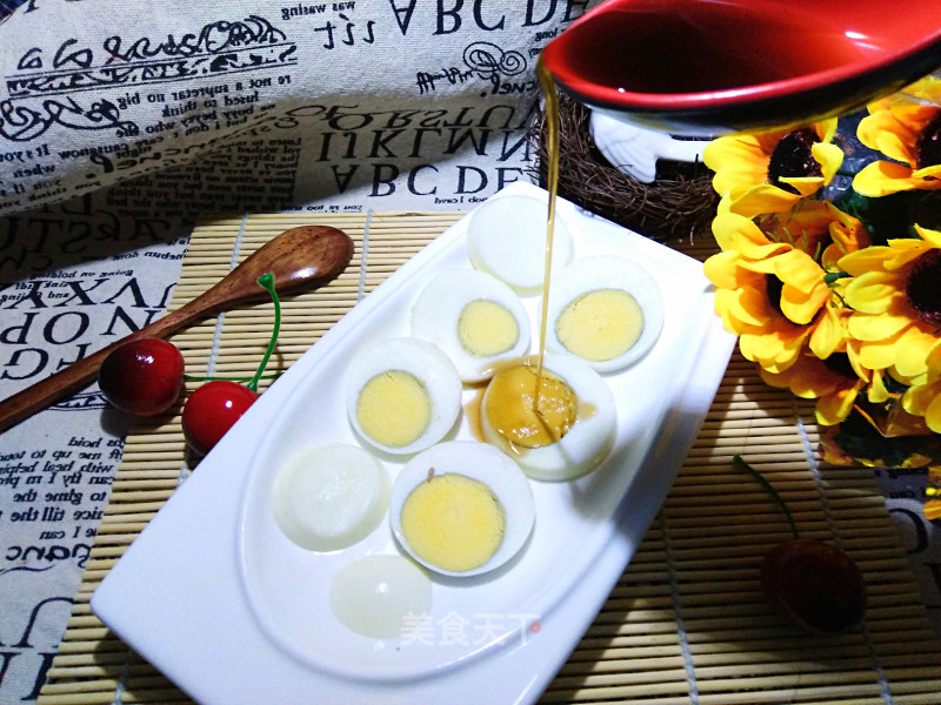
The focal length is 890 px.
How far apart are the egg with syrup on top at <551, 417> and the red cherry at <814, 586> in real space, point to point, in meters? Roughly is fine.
around 0.09 meters
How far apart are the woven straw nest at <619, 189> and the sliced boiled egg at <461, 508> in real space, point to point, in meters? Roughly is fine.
around 0.13 meters
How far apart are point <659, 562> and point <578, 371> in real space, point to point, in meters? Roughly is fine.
around 0.06 meters
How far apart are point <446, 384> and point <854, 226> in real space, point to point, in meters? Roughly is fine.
around 0.12 meters
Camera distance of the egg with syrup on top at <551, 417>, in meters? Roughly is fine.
around 0.27 meters
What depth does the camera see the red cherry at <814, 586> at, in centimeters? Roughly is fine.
around 26 centimeters
